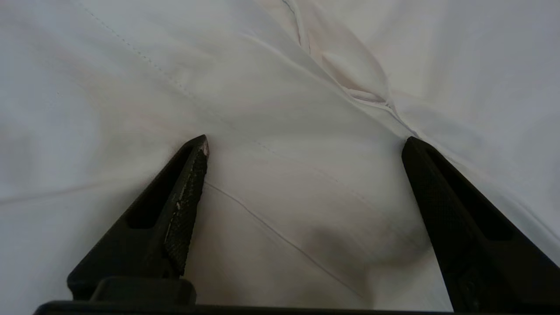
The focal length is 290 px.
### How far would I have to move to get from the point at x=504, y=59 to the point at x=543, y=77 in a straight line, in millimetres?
roughly 19 mm

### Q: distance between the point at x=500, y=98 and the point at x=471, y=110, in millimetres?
roughly 17 mm

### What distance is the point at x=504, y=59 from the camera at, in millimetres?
roughly 148 mm

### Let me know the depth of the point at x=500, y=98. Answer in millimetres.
roughly 144 mm

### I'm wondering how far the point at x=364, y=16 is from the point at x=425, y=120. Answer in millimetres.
roughly 66 mm

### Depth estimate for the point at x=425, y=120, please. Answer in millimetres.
roughly 136 mm

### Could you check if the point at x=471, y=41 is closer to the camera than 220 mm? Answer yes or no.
yes

